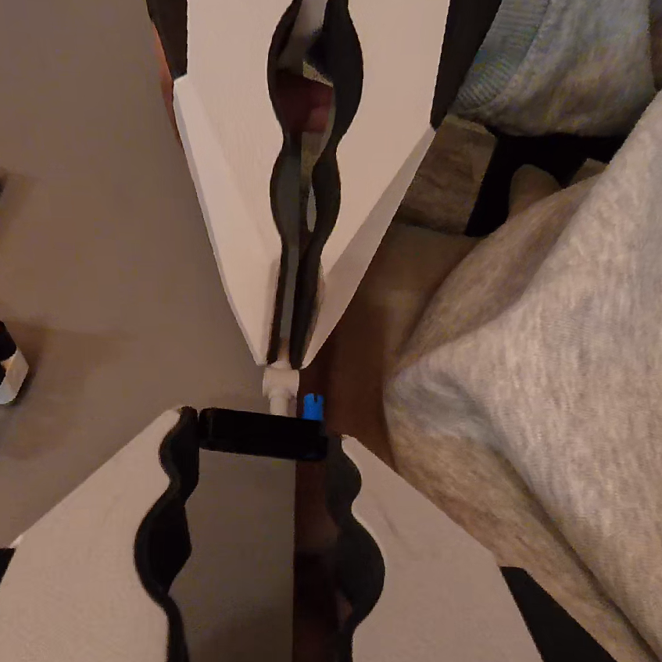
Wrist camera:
Please tell me the depth of pixel (x=475, y=633) as seen from the camera. Answer in a sentence. The camera sees pixel (x=475, y=633) at a depth of 7.6 cm.
Does pixel (x=351, y=224) lie beyond 7 cm of the camera? Return a boolean. True
Give me the range from the camera to pixel (x=300, y=435). Answer in a sentence. Measured from the camera, pixel (x=300, y=435) is 14.7 cm away.
Straight-line distance, pixel (x=178, y=502) to pixel (x=300, y=435)? Answer in a sentence. Going straight from pixel (x=178, y=502) to pixel (x=300, y=435) covers 5.0 cm.
Please tell me the depth of pixel (x=178, y=502) as seen from the camera. Answer in a sentence. From the look of it, pixel (x=178, y=502) is 10.0 cm from the camera.
Roughly how much farther back than pixel (x=33, y=537) is pixel (x=190, y=297)? Answer in a sentence. Behind pixel (x=33, y=537), at a greater camera distance, sits pixel (x=190, y=297), by 12.3 cm.
